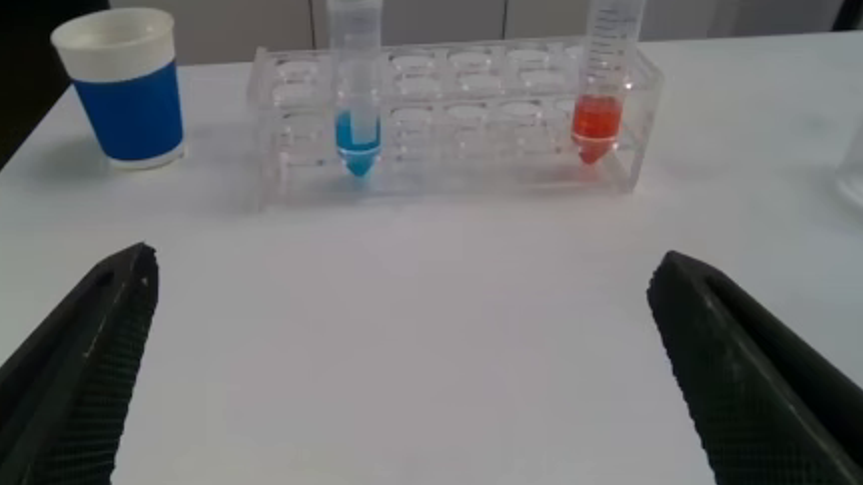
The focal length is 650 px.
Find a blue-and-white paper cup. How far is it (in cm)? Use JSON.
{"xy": [117, 47], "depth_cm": 39.4}
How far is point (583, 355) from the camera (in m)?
0.305
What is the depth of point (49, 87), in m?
2.484
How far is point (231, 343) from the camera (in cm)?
32.4
